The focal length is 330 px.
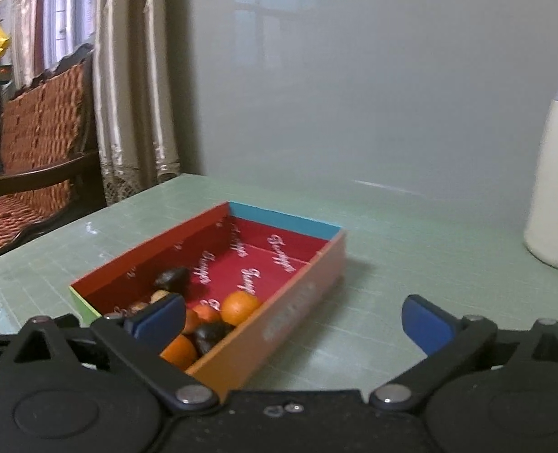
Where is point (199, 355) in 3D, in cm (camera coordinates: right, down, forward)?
(-6.3, 10.0, 24.5)

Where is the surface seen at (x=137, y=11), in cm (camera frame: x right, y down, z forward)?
(-35.6, -52.3, 65.2)

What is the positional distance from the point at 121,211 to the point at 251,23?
458mm

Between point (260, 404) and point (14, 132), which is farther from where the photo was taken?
point (14, 132)

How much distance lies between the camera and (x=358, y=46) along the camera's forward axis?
1.671ft

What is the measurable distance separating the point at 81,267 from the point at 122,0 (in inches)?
25.18

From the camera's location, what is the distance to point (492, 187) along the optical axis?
46.2 cm

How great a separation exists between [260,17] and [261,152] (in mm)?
293

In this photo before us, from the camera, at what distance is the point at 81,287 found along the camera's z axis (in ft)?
0.91

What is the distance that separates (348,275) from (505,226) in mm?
306

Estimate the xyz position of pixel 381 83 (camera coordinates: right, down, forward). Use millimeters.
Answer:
(170, -240, 513)

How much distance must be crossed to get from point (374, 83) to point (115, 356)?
1.846 ft

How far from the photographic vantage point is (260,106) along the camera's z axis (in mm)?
672

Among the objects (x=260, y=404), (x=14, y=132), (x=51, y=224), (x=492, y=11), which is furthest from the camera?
(x=14, y=132)

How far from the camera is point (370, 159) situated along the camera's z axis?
0.57 meters

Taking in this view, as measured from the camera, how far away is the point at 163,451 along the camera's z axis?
4.2 centimetres

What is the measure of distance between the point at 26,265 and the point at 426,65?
0.70m

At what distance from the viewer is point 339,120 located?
583mm

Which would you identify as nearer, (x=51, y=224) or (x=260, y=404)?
(x=260, y=404)

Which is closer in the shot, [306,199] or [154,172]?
[306,199]

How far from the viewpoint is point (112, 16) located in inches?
24.10

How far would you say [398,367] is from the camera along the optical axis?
24.8 centimetres

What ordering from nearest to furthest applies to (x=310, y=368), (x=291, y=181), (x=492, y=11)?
(x=310, y=368), (x=492, y=11), (x=291, y=181)
